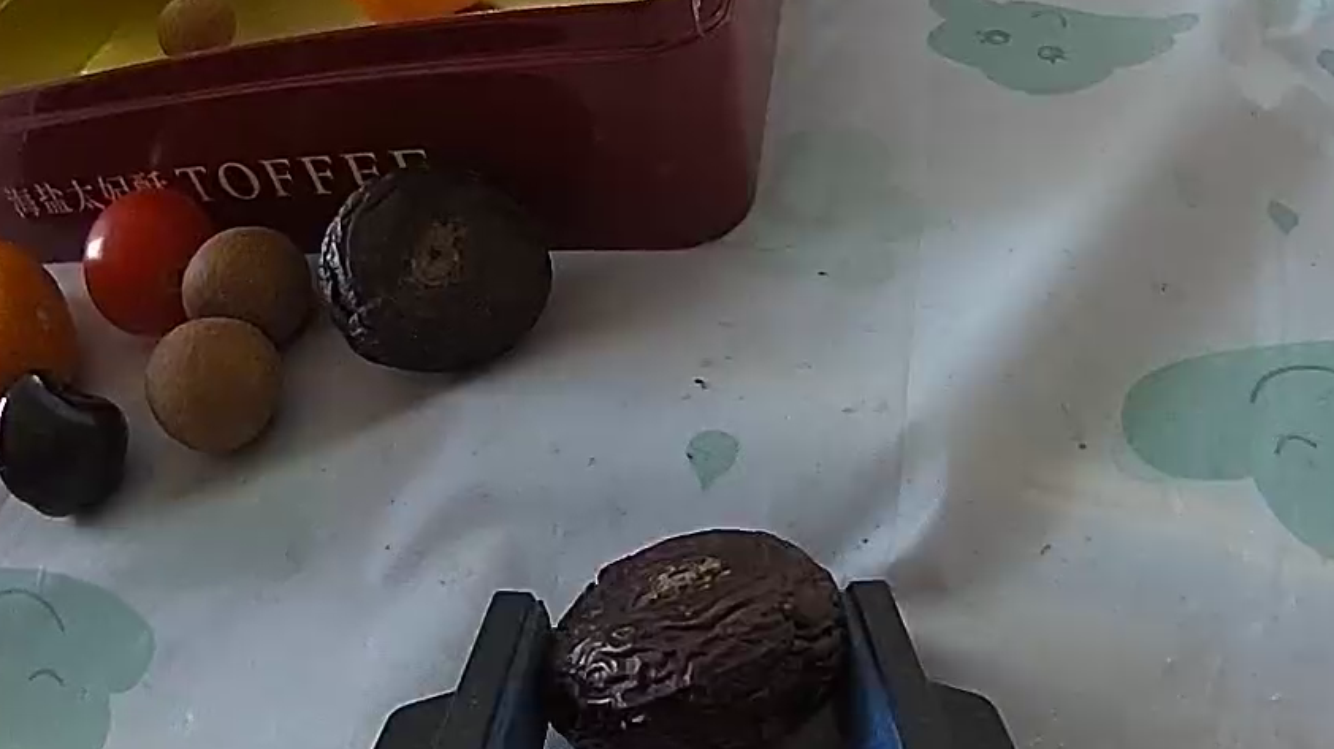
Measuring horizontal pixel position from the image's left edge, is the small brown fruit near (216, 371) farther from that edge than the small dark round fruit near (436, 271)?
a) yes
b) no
b

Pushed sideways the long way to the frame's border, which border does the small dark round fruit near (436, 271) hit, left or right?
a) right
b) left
a

